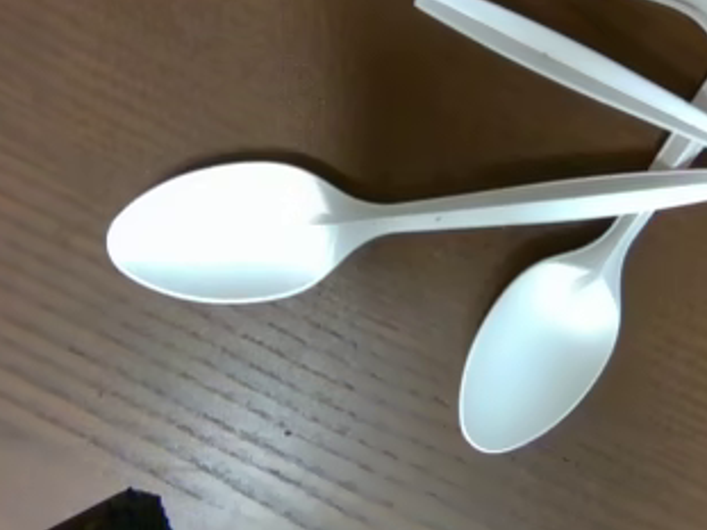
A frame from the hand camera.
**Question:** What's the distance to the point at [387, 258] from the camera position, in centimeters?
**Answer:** 21.5cm.

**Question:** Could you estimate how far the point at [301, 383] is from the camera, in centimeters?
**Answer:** Depth: 22.1cm.

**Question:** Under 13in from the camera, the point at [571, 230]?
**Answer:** yes

